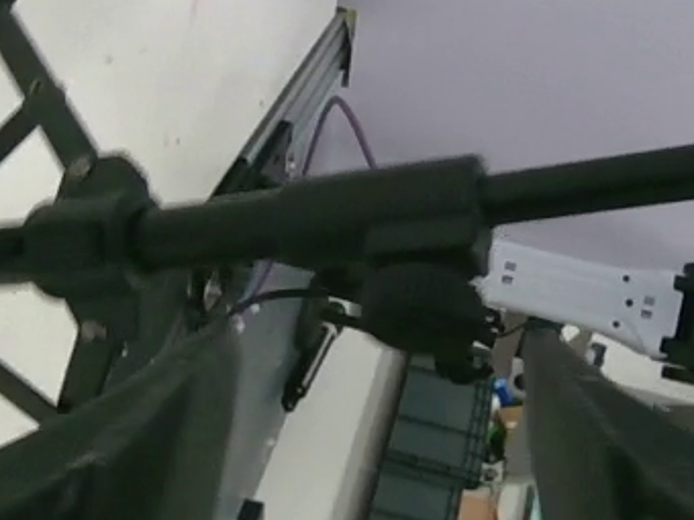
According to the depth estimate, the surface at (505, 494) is 2729 millimeters from the camera.
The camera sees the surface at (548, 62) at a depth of 812 millimeters.
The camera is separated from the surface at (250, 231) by 156 millimeters.
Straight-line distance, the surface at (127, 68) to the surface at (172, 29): 50 millimeters.
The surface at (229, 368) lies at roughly 142 millimeters from the camera.
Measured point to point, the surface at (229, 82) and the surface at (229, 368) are 414 millimeters apart.
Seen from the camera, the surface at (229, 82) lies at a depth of 530 millimeters.
